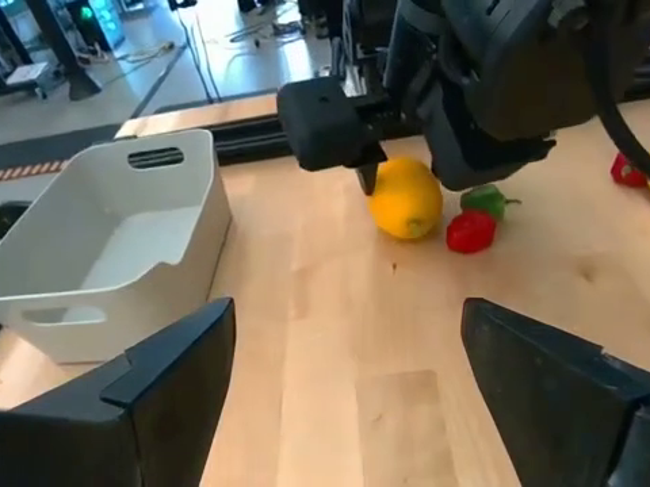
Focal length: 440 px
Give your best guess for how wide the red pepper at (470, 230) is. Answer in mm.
35 millimetres
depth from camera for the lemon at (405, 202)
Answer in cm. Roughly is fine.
33 centimetres
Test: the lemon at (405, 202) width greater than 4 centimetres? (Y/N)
Y
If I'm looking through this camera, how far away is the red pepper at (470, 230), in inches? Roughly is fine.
13 inches
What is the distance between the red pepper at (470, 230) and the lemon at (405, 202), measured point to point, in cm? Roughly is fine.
5 centimetres
